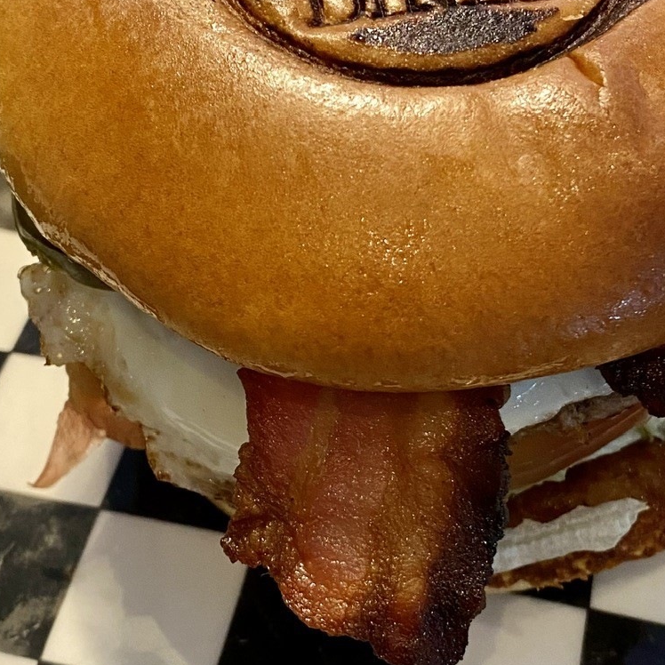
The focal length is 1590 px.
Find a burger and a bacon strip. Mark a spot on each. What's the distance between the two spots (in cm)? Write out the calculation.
Burger: pixel (428, 151), depth ≈ 17.7 cm
Bacon strip: pixel (373, 510), depth ≈ 19.5 cm
Offset in the image plane ≈ 4.4 cm
Depth offset = 19.5 - 17.7 = 1.8 cm
Straight-line distance = sqrt(offset in the image plane^2 + depth offset^2) = sqrt(4.4^2 + 1.8^2) = 4.8 cm
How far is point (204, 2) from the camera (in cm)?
18.8
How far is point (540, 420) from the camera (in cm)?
21.3
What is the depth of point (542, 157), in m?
0.178
